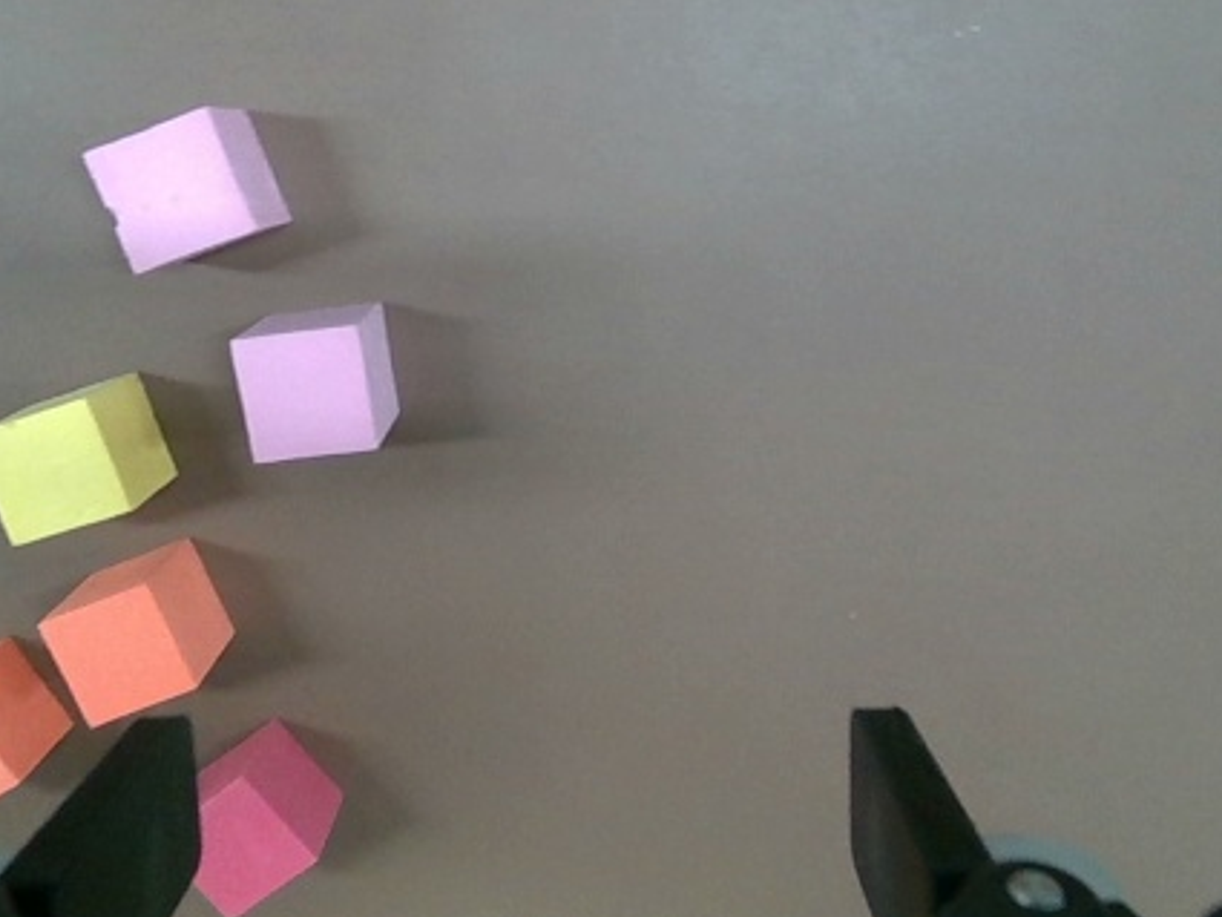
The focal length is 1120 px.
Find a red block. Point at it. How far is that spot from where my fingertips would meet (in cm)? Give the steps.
Where the fingertips would meet: at (525, 725), depth: about 16.4 cm
Red block: at (268, 817), depth: about 55.6 cm
Ahead = object depth - fingertip depth = 55.6 - 16.4 = 39.2 cm
Right of the fingertips: about -15.5 cm
Down from the fingertips: about 19.0 cm
Distance = sqrt(ahead^2 + right^2 + down^2) = sqrt(39.2^2 + (-15.5)^2 + 19.0^2) = 46.2 cm
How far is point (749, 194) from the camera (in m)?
0.555
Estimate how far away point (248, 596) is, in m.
0.600
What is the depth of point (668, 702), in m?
0.603
